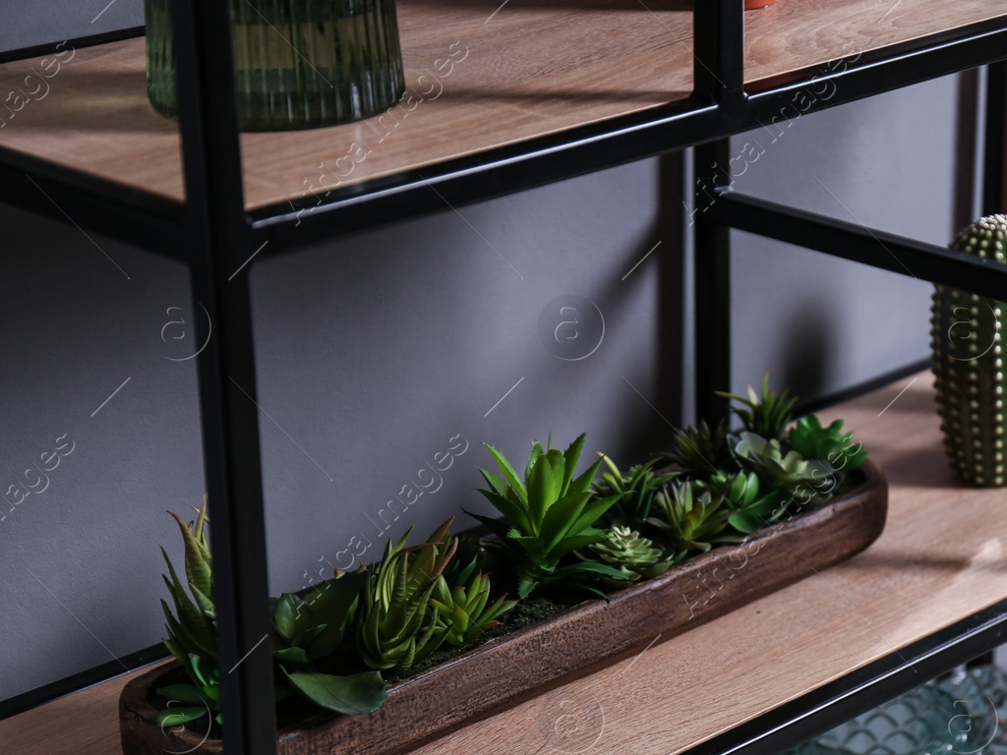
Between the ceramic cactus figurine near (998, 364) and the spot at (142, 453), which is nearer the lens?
The spot at (142, 453).
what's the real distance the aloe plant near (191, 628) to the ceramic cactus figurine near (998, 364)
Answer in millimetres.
546 mm.
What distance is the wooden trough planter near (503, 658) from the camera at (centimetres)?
126.6 cm.
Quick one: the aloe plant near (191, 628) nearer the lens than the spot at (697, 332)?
Yep.
